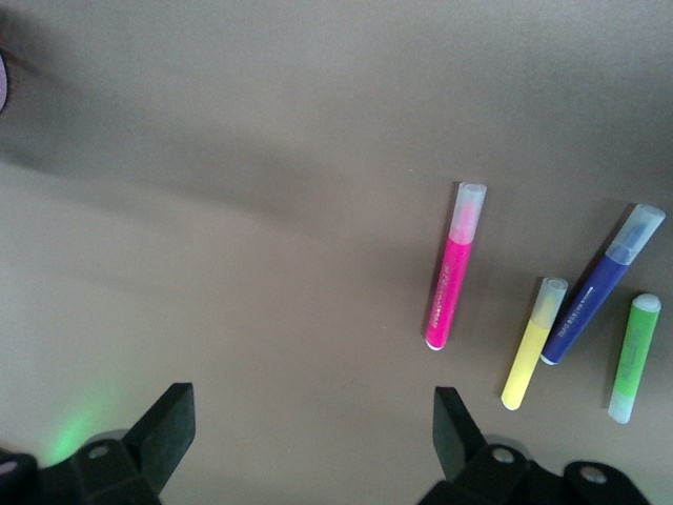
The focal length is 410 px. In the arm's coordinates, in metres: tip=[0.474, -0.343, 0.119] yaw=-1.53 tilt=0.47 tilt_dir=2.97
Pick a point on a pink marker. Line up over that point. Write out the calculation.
Pink marker: pixel (470, 194)
Going straight down, the gripper lands at: (343, 249)
Gap right in the image ≈ 0.076 m
Gap up in the image ≈ 0.047 m
Image right, in the arm's axes = (cos(yaw), sin(yaw)) = (cos(-1.53), sin(-1.53)) = (0.041, -0.999)
Image up, in the arm's axes = (-sin(yaw), cos(yaw)) = (0.999, 0.041)
Move = gap right × image right + gap up × image up = 0.076 × (0.041, -0.999) + 0.047 × (0.999, 0.041) = (0.050, -0.074) m
Goal = tip + move = (0.474, -0.343) + (0.050, -0.074) = (0.524, -0.417) m
Length of the move = √(0.050² + (-0.074)²) = 0.089 m
Lined up already (within 0.02 m)? 0.089 ≥ 0.02, so no
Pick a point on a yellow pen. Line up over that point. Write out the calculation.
Yellow pen: pixel (552, 289)
Going straight down, the gripper lands at: (343, 249)
Gap right in the image ≈ 0.139 m
Gap up in the image ≈ -0.022 m
Image right, in the arm's axes = (cos(yaw), sin(yaw)) = (cos(-1.53), sin(-1.53)) = (0.041, -0.999)
Image up, in the arm's axes = (-sin(yaw), cos(yaw)) = (0.999, 0.041)
Move = gap right × image right + gap up × image up = 0.139 × (0.041, -0.999) + (-0.022) × (0.999, 0.041) = (-0.016, -0.140) m
Goal = tip + move = (0.474, -0.343) + (-0.016, -0.140) = (0.458, -0.483) m
Length of the move = √((-0.016)² + (-0.140)²) = 0.141 m
Lined up already (within 0.02 m)? 0.141 ≥ 0.02, so no
